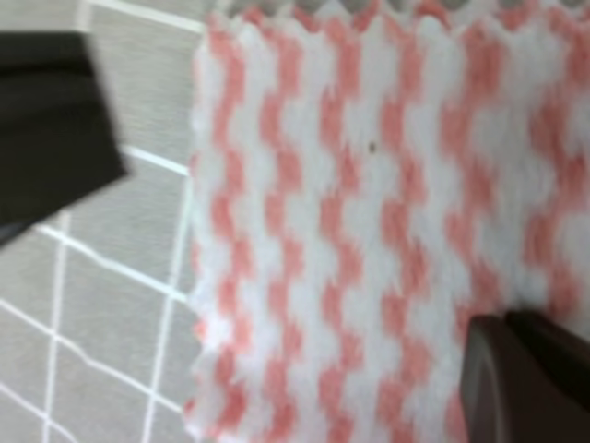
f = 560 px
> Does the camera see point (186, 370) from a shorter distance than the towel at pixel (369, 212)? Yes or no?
No
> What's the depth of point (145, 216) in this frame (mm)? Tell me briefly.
The distance between the lens and point (145, 216) is 173 millimetres.
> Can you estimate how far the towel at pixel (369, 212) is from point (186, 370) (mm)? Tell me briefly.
From point (186, 370) to the towel at pixel (369, 212) it is 80 millimetres.
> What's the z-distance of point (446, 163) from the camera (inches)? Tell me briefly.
Point (446, 163) sits 5.3 inches from the camera.
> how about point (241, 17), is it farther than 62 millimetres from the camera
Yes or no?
Yes
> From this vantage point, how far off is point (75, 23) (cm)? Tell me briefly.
The distance from the camera to point (75, 23) is 16.9 centimetres.
